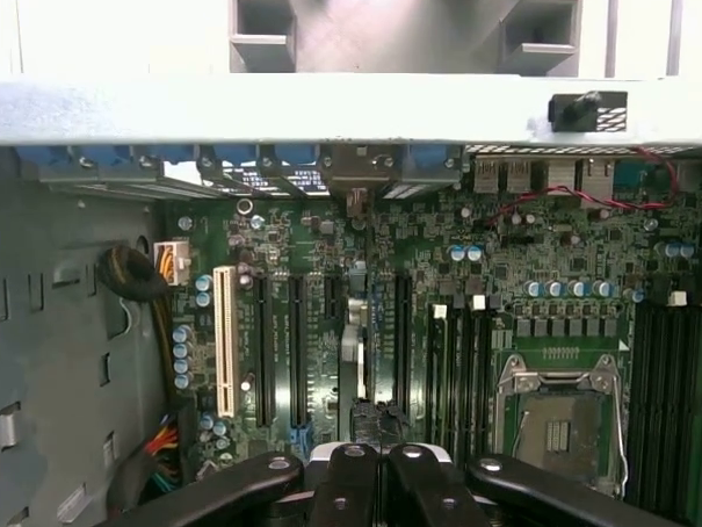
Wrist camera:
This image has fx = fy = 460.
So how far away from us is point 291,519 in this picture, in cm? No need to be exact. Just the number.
9

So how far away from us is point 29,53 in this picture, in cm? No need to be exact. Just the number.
27

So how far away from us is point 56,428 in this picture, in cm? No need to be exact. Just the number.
17

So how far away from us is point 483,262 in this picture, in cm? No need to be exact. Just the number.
27

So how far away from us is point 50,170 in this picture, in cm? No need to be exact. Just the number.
15

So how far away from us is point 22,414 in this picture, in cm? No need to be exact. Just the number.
16

